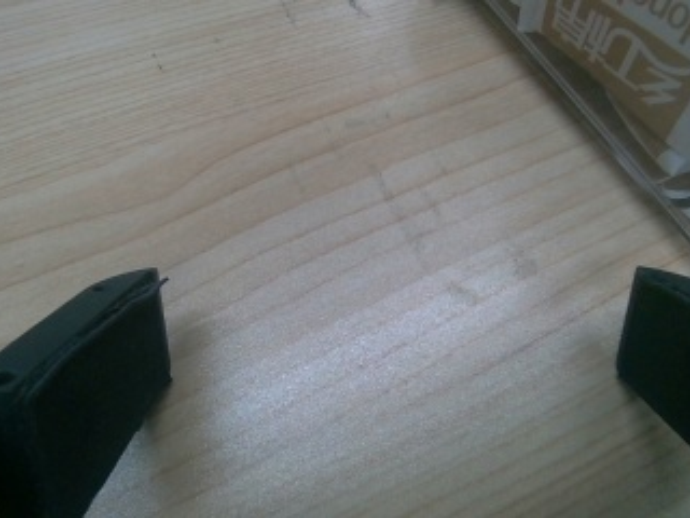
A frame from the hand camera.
Depth comparison between the spot at pixel <95, 206> and the spot at pixel <119, 50>: which is farther? Reply in plain English.
Answer: Probably the spot at pixel <119, 50>.
Need the camera-distance difference: the spot at pixel <440, 93> minus the spot at pixel <108, 236>. Reply in plain English.
Answer: Something like 2 centimetres.
How much further away from here is the spot at pixel <596, 188> than the spot at pixel <277, 402>? Reply in plain English.
Answer: Just about 2 centimetres.
